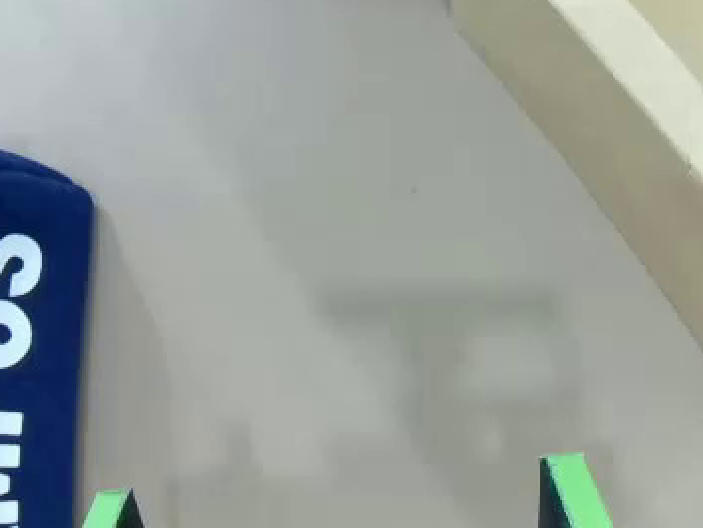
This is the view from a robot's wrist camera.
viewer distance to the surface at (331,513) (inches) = 9.4
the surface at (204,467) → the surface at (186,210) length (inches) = 3.7
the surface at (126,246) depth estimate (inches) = 10.2
